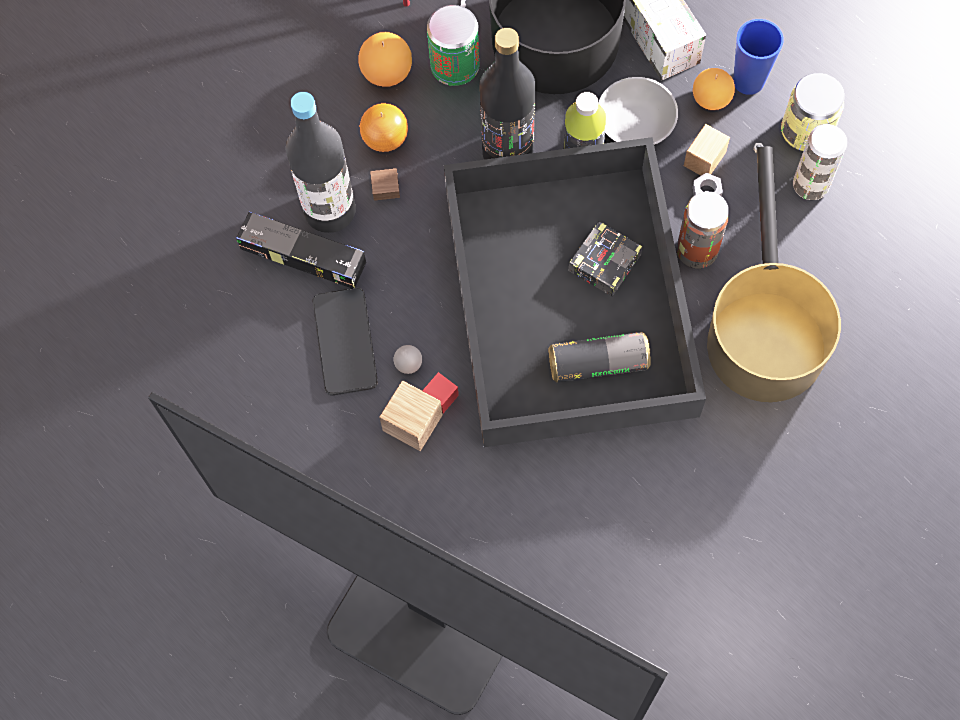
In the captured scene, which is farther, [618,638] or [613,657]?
[618,638]

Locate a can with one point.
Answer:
(453, 45)

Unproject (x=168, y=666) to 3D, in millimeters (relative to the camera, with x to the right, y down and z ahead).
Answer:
(-406, 400, 1976)

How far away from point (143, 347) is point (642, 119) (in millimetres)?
800

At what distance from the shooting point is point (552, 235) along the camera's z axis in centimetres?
218.4

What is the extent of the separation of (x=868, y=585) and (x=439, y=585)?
646mm

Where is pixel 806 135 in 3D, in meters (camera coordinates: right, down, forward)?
(0.470, -0.323, 2.181)

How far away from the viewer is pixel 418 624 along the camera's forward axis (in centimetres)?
197.9

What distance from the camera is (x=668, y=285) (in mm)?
2126

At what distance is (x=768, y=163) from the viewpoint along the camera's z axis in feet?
6.84

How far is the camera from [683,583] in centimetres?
200.0

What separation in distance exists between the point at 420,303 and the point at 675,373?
37.3 cm

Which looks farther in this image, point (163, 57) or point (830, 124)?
point (163, 57)

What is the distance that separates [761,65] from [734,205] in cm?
20.3

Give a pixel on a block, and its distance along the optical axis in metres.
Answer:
[442, 391], 2.069 metres

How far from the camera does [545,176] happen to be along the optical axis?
2.20 meters

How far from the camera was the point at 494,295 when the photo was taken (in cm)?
215.3

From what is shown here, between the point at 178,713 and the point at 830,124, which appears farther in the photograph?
the point at 830,124

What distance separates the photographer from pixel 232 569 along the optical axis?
2021 millimetres
